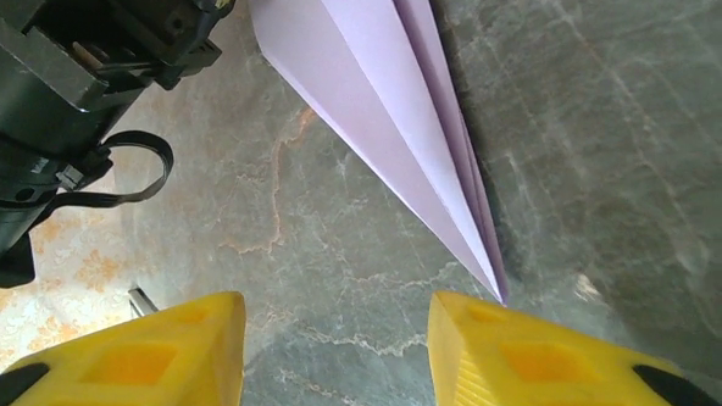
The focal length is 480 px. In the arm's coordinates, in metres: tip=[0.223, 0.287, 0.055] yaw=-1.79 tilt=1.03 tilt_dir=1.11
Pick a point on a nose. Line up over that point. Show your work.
Nose: at (486, 267)
Going straight down, the gripper lands at: (478, 261)
Gap right in the image: about 0.002 m
Gap up in the image: about -0.001 m
Image right, in the arm's axes = (cos(yaw), sin(yaw)) = (cos(-1.79), sin(-1.79)) = (-0.217, -0.976)
Image up, in the arm's axes = (-sin(yaw), cos(yaw)) = (0.976, -0.217)
Move = gap right * image right + gap up * image up = 0.002 * (-0.217, -0.976) + (-0.001) * (0.976, -0.217) = (-0.001, -0.002) m
Target = tip + move = (0.223, 0.287) + (-0.001, -0.002) = (0.222, 0.285) m
Distance to move = sqrt((-0.001)^2 + (-0.002)^2) = 0.002 m
Lined up before moving (within 0.02 m)? 0.002 < 0.02, so yes
